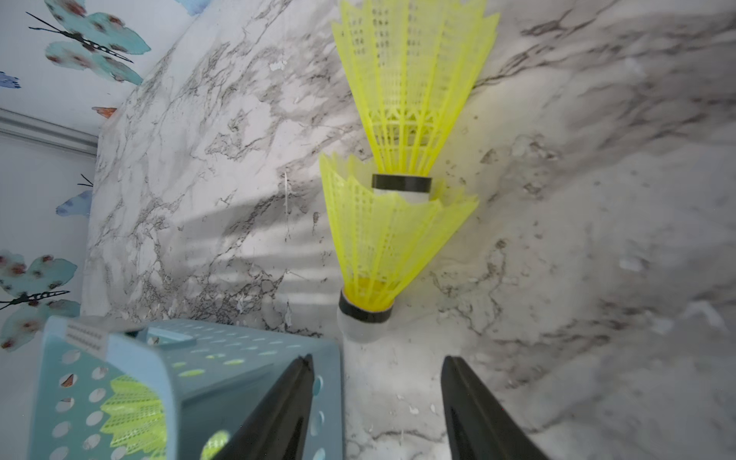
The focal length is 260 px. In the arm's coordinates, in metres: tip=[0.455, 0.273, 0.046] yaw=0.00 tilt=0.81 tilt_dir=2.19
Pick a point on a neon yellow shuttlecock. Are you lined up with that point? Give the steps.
Neon yellow shuttlecock: at (404, 115)
Spot straight below the gripper: (409, 352)
Error right in the picture ≈ 0.017 m
Error up in the picture ≈ 0.089 m
Picture right, in the arm's axes = (cos(yaw), sin(yaw)) = (cos(0.00), sin(0.00)) = (1.000, 0.000)
Picture up, in the arm's axes = (-sin(yaw), cos(yaw)) = (0.000, 1.000)
Move = error right × picture right + error up × picture up = 0.017 × (1.000, 0.000) + 0.089 × (0.000, 1.000) = (0.017, 0.089) m
Goal = tip + move = (0.455, 0.273) + (0.017, 0.089) = (0.472, 0.362) m
Distance to move = √(0.017² + 0.089²) = 0.091 m
Lined up (within 0.02 m)? 0.091 ≥ 0.02, so no
